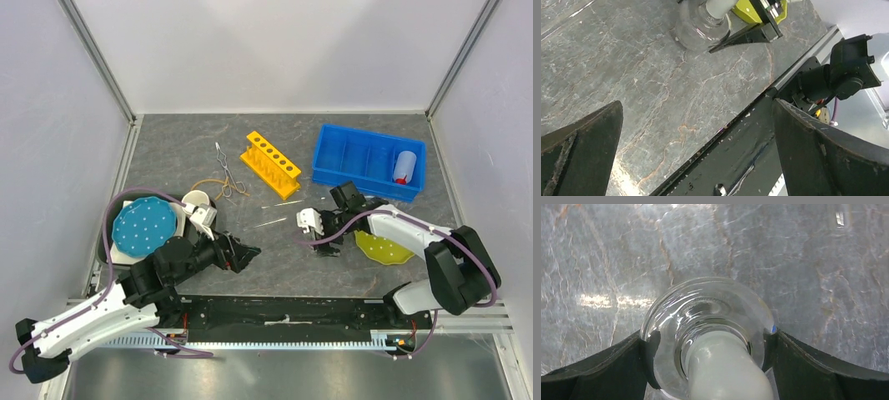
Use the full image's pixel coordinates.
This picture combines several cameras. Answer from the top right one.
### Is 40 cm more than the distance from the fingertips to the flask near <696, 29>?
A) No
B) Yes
B

